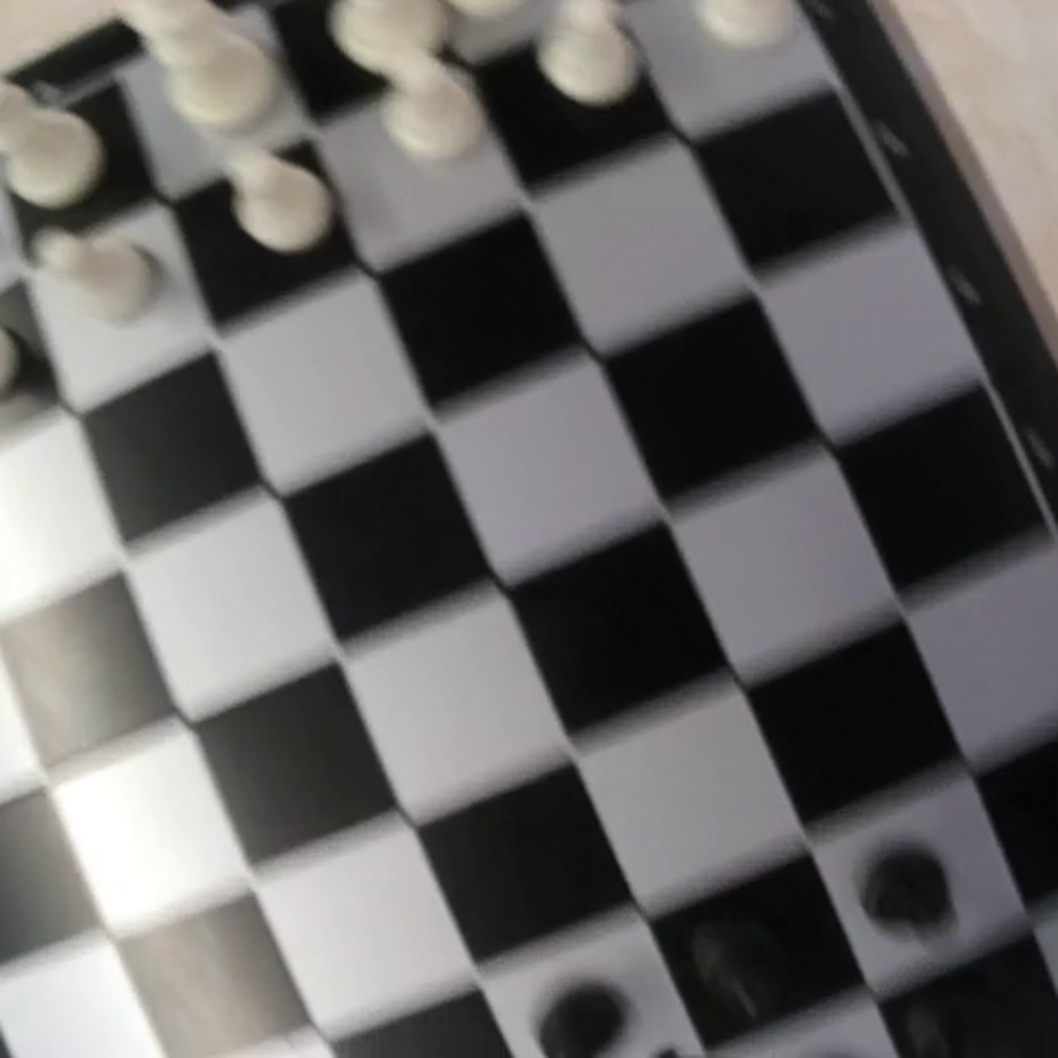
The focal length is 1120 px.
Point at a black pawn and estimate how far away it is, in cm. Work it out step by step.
Pixel: (904, 893)
Edges: (908, 847), (908, 931)
Span in pixels = 931 - 847 = 84 px
Real span ≈ 1.5 cm
Distance from the camera = focal length × real span / span in pixels = 1120 × 1.5 / 84 = 20.0 cm
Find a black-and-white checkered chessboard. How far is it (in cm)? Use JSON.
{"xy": [492, 600], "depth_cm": 19.8}
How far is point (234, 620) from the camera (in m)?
0.201
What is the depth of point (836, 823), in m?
0.190
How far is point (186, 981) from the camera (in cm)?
19.7
